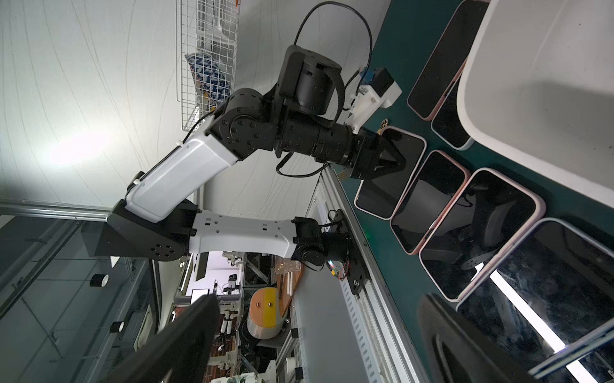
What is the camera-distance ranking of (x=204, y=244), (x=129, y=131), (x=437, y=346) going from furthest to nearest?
(x=129, y=131) > (x=204, y=244) > (x=437, y=346)

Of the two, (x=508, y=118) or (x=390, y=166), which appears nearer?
(x=508, y=118)

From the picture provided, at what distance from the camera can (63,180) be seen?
0.623 metres

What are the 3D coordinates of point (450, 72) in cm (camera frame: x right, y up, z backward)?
(20.6, 15.9, -32.0)

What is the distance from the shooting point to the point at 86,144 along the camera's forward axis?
1.888 ft

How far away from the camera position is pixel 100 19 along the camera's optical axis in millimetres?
444

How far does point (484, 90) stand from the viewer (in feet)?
0.698

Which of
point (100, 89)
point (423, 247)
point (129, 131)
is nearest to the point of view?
point (423, 247)

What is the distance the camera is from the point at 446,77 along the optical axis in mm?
325

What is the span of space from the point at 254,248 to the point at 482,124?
38.1 cm

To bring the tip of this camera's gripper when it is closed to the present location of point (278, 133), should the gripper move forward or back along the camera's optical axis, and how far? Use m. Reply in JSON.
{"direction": "forward", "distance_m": 0.177}

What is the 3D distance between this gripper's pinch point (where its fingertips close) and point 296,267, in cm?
76.7

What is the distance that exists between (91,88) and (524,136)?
0.798 metres

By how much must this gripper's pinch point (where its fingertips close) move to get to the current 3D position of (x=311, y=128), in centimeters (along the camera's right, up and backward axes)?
(-0.2, 12.1, -18.2)

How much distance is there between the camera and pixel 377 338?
387mm

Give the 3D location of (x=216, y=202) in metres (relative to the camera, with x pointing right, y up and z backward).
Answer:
(-0.338, -0.050, -0.762)

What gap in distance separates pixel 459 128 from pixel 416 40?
0.214 meters

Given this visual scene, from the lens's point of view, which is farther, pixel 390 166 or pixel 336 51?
pixel 336 51

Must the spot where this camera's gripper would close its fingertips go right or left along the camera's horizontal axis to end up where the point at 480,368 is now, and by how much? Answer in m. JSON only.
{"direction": "right", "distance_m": 0.049}

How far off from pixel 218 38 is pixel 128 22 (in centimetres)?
21.7

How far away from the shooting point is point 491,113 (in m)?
0.208

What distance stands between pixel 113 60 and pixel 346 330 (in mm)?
772

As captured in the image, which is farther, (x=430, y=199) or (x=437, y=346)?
(x=430, y=199)

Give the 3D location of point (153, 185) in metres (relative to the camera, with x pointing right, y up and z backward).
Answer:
(-0.212, 0.002, -0.287)

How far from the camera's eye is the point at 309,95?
0.849 feet

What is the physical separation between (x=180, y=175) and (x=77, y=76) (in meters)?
0.474

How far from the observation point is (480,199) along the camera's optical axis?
257 millimetres
